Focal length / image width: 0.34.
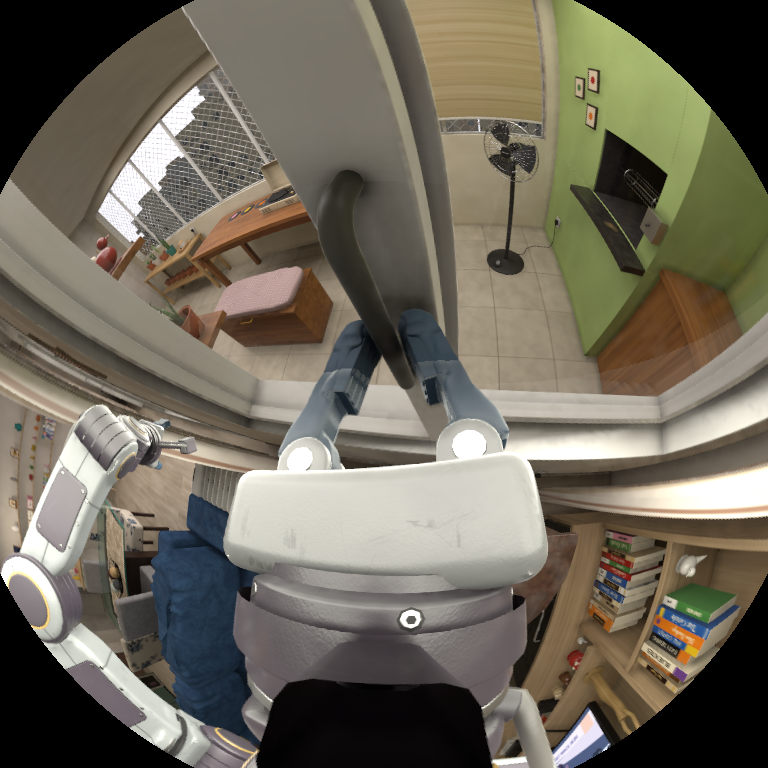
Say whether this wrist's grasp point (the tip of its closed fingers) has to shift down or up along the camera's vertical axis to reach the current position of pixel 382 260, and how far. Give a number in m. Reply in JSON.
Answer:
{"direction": "up", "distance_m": 0.026}

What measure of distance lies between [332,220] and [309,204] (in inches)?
1.19

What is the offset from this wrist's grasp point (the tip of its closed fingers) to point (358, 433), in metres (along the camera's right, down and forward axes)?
(-0.059, 0.134, 0.444)

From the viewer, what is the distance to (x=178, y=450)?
456mm

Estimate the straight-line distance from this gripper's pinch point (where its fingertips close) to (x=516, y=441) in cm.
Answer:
47.1

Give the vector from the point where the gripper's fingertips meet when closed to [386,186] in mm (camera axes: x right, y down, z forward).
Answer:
(-2, -38, -57)

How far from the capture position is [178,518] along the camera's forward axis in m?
1.744

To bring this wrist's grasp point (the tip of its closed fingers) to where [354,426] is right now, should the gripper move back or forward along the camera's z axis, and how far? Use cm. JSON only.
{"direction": "forward", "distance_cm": 41.6}

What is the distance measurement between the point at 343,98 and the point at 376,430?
0.514m

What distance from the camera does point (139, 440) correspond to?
217 millimetres

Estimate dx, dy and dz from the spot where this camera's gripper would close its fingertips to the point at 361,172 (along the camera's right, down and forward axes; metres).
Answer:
(-0.010, -0.041, -0.061)

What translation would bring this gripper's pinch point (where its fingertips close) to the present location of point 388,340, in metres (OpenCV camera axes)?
(-0.001, 0.006, -0.018)

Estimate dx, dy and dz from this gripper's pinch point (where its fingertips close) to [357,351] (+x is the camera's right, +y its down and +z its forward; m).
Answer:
(-0.014, 0.010, -0.016)

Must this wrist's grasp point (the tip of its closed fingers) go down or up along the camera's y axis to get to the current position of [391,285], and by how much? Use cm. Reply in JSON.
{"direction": "up", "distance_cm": 2.1}

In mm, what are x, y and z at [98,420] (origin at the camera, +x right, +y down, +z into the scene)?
(-296, 38, 146)

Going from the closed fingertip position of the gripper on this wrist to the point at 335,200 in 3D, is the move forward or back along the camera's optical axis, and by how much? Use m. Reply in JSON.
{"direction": "back", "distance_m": 0.066}

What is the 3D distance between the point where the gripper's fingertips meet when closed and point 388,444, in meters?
0.454

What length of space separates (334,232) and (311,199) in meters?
0.031

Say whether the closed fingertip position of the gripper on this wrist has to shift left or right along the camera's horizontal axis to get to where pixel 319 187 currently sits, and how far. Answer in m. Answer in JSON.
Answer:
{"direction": "left", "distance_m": 0.024}

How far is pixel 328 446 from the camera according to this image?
0.268 ft
